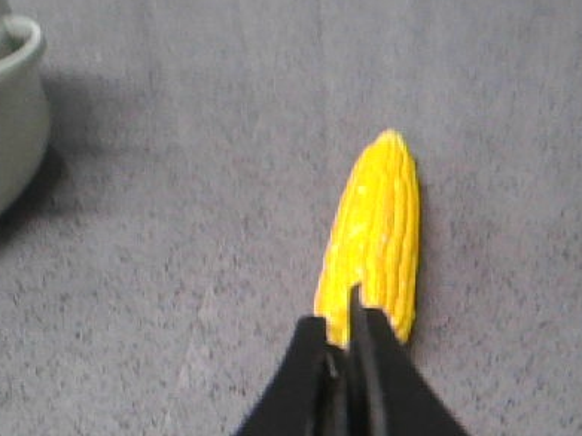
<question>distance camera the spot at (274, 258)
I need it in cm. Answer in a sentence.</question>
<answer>The depth of the spot at (274, 258) is 44.4 cm.</answer>
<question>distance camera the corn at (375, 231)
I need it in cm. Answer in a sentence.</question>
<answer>The depth of the corn at (375, 231) is 38.8 cm.</answer>
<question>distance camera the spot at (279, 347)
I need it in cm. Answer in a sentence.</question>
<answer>The depth of the spot at (279, 347) is 39.5 cm.</answer>
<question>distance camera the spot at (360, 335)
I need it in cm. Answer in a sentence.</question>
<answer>The depth of the spot at (360, 335) is 10.5 cm.</answer>
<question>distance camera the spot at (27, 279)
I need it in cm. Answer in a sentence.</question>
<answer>The depth of the spot at (27, 279) is 44.4 cm.</answer>
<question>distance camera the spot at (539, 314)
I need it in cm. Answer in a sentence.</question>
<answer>The depth of the spot at (539, 314) is 39.9 cm.</answer>
